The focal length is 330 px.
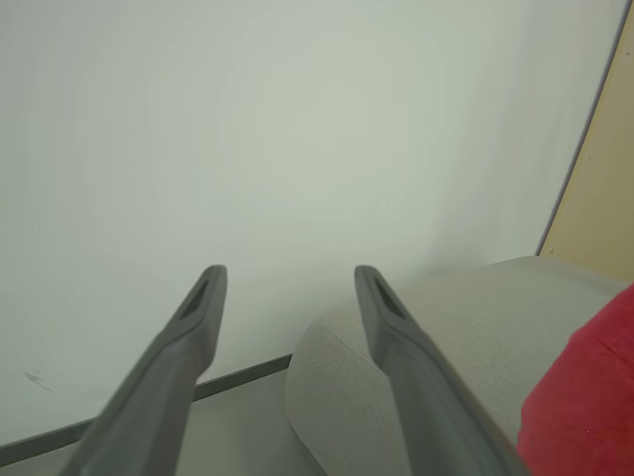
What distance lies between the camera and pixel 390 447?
0.43m

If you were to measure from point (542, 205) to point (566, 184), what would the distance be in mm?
140

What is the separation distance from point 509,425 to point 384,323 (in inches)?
16.31

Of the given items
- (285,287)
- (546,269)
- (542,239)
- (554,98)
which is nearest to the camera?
(285,287)

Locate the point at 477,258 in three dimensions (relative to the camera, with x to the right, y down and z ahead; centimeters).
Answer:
(66.3, 8.6, 136.0)

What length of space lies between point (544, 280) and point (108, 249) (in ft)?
3.45

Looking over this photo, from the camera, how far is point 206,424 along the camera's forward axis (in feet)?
2.38

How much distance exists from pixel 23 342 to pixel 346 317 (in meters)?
0.58

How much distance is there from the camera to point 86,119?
1.582ft

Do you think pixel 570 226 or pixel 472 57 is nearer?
pixel 472 57

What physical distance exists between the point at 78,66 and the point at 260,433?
80.0 cm

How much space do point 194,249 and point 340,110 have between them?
17.56 inches

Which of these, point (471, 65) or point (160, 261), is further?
point (471, 65)

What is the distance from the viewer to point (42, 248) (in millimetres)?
496

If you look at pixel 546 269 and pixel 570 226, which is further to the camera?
pixel 570 226

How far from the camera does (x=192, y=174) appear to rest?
1.985 ft

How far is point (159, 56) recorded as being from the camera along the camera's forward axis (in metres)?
0.51

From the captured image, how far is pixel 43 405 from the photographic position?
558 mm

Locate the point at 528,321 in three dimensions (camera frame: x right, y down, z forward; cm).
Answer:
(41.0, 16.3, 63.2)

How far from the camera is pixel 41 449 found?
1.866 ft

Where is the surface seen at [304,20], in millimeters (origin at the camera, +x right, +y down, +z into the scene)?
(-25, -412, 616)

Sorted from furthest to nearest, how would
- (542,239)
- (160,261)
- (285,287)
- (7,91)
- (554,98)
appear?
(542,239)
(554,98)
(285,287)
(160,261)
(7,91)

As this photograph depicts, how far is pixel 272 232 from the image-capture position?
2.466ft
